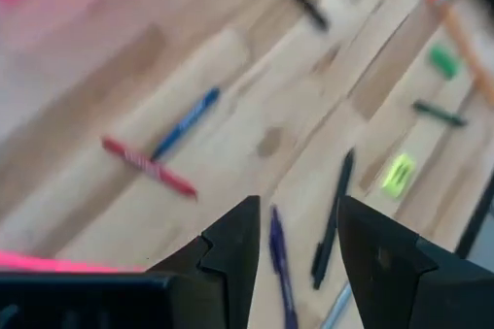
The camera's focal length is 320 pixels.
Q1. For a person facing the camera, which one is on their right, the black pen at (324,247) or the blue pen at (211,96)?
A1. the blue pen

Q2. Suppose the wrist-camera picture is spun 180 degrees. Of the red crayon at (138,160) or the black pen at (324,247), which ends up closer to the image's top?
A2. the black pen

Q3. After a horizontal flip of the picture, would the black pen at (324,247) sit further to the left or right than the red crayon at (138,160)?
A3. left

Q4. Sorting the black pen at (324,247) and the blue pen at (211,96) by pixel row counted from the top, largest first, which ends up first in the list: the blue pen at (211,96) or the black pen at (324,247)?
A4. the black pen

